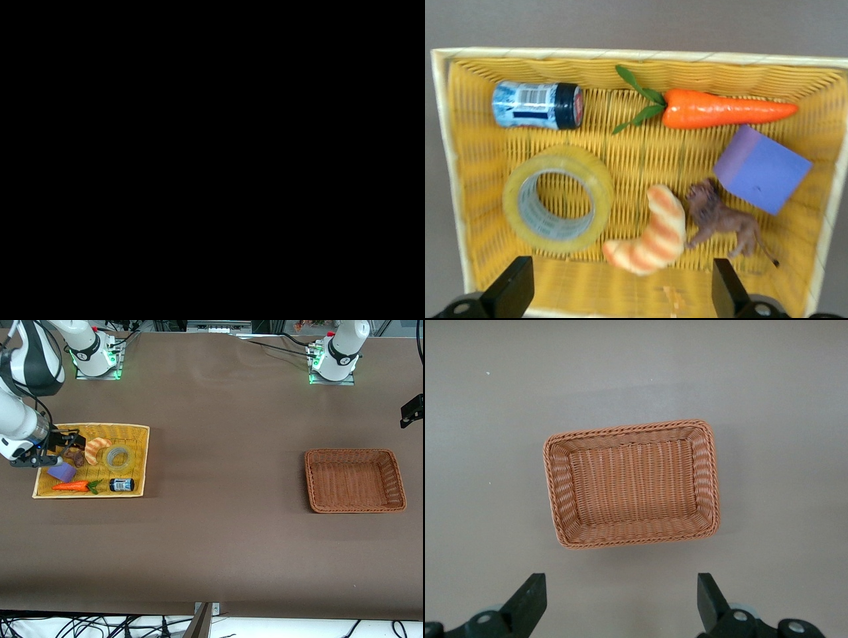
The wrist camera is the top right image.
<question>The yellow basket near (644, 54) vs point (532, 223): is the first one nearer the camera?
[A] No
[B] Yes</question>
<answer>B</answer>
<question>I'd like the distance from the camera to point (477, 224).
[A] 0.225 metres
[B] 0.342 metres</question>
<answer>B</answer>
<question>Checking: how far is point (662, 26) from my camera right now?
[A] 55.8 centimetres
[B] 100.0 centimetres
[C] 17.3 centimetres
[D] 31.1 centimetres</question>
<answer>D</answer>
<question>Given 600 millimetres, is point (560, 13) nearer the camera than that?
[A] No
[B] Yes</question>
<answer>B</answer>
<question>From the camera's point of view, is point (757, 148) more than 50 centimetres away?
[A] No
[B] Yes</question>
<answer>A</answer>
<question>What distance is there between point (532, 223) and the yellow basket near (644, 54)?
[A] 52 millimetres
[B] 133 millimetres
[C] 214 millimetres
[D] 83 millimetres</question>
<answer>C</answer>
